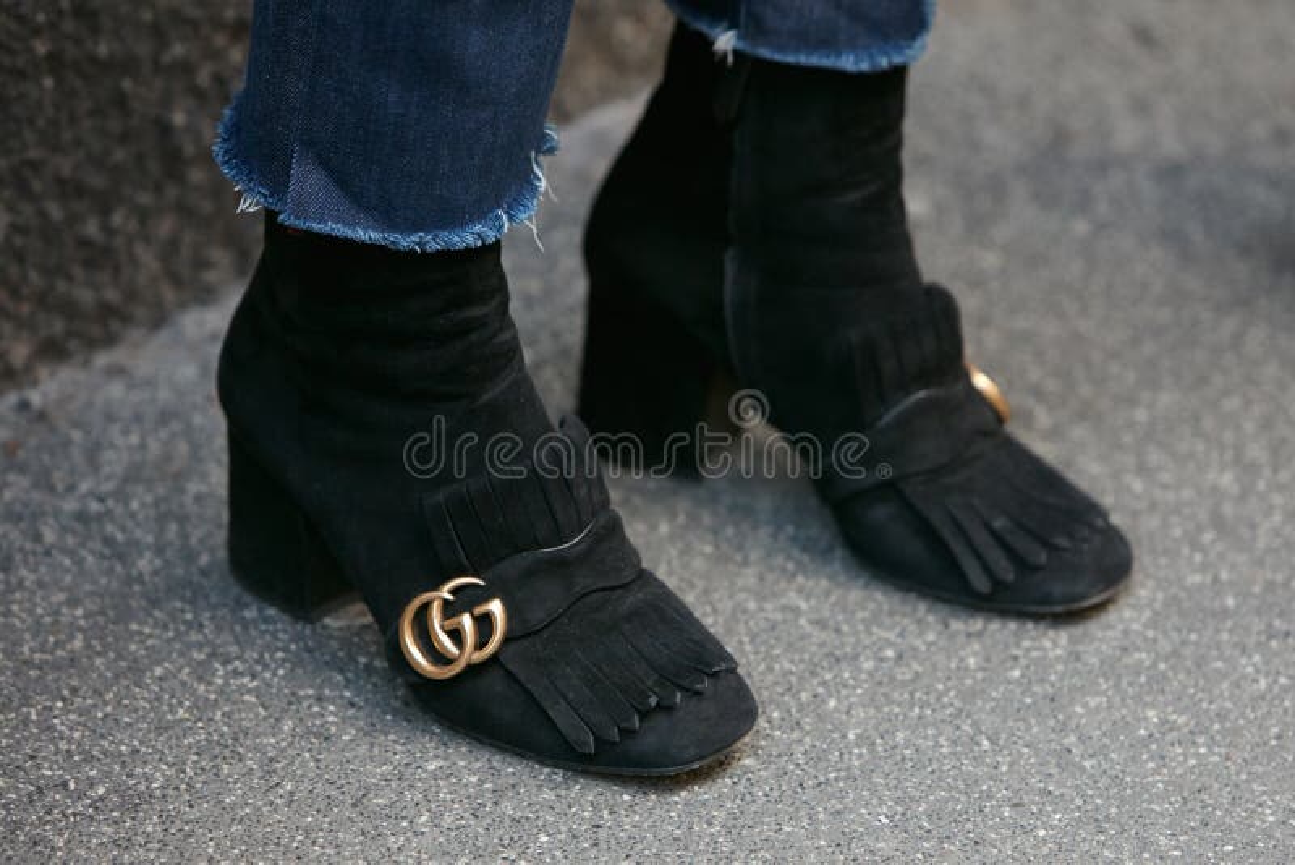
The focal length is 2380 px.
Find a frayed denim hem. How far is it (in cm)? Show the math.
Pixel: (387, 238)
Edge pixels: (216, 164), (533, 219)
Size in the image = √((533 − 216)² + (219 − 164)²) = 322 px
True size ≈ 11.3 cm
Depth = focal length × true size / size in the image = 2380 × 11.3 / 322 = 83.5 cm
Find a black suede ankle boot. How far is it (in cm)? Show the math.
Pixel: (829, 329)
Edge pixels: (649, 110), (1052, 611)
Size in the image = √((1052 − 649)² + (611 − 110)²) = 643 px
True size ≈ 26.2 cm
Depth = focal length × true size / size in the image = 2380 × 26.2 / 643 = 97.0 cm
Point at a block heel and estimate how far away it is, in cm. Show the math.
Pixel: (648, 383)
Edge pixels: (591, 268), (687, 477)
Size in the image = √((687 − 591)² + (477 − 268)²) = 230 px
True size ≈ 9.9 cm
Depth = focal length × true size / size in the image = 2380 × 9.9 / 230 = 102.4 cm
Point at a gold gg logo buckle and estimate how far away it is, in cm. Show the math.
Pixel: (444, 630)
Edge pixels: (402, 651), (504, 609)
Size in the image = √((504 − 402)² + (651 − 609)²) = 110 px
True size ≈ 4.0 cm
Depth = focal length × true size / size in the image = 2380 × 4.0 / 110 = 86.5 cm
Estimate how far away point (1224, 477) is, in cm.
107.1
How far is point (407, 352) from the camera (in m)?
0.852
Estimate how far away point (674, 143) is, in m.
0.989
